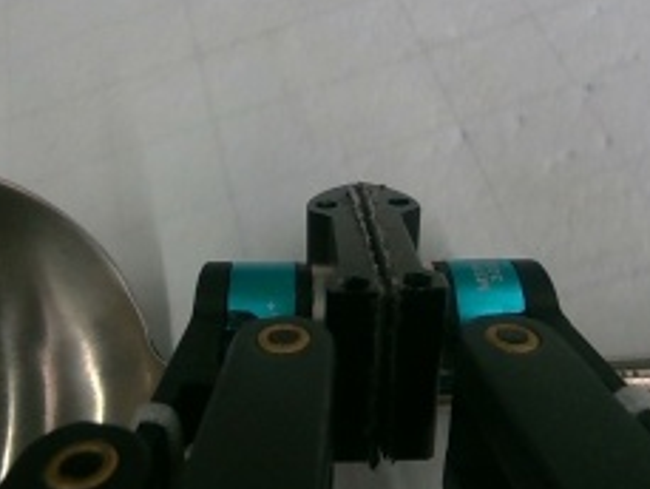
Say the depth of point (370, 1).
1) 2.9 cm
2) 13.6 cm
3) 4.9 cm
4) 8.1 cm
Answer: 2)
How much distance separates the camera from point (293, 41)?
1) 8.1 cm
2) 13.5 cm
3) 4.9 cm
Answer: 2)
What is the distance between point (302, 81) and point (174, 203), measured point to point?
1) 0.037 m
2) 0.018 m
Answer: 1)
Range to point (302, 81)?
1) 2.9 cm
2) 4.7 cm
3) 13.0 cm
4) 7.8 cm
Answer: 3)
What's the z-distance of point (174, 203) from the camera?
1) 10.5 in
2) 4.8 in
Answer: 2)
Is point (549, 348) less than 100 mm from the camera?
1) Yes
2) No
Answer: 1)
